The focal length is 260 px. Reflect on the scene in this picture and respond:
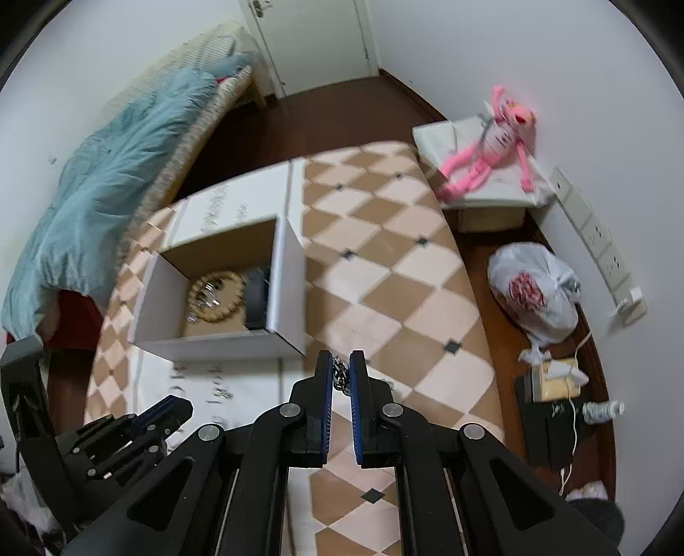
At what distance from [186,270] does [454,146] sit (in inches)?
34.11

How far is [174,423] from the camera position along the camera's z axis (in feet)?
0.506

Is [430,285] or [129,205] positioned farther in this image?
[129,205]

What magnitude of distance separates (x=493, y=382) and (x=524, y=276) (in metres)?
0.445

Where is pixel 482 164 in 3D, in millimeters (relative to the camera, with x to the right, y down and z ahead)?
(425, -378, 641)

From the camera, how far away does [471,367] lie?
0.202 meters

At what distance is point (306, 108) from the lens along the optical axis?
5.231ft

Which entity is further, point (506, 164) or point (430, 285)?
point (506, 164)

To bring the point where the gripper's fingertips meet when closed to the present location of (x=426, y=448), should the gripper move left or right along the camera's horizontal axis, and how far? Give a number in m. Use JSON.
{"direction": "right", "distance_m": 0.021}

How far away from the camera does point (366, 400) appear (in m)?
0.079

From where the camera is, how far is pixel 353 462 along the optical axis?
0.609 feet

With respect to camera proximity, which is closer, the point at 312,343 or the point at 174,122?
the point at 312,343

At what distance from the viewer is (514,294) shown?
0.519 metres

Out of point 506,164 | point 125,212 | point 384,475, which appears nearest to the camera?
point 384,475

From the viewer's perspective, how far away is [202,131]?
2.662ft

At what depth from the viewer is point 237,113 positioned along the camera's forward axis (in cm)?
185.0

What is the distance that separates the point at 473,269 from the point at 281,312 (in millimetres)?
691

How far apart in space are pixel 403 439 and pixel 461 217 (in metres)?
0.725

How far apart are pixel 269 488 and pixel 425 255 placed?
10.15 inches

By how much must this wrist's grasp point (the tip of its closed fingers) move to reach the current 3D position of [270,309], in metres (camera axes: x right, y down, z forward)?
(-0.052, -0.023, 0.059)

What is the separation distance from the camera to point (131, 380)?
0.872 feet

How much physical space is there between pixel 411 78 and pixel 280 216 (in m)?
1.696

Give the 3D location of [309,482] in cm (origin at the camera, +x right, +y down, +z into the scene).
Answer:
(-2.6, 16.4, 18.2)

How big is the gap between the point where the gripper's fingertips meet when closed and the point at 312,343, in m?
0.121

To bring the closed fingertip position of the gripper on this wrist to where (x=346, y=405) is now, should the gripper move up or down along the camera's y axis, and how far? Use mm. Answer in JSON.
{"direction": "down", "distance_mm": 61}

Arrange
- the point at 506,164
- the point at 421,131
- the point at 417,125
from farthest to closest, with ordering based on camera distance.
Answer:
the point at 417,125 > the point at 421,131 > the point at 506,164

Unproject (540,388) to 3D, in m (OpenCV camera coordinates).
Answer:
(0.477, 0.230, 0.462)
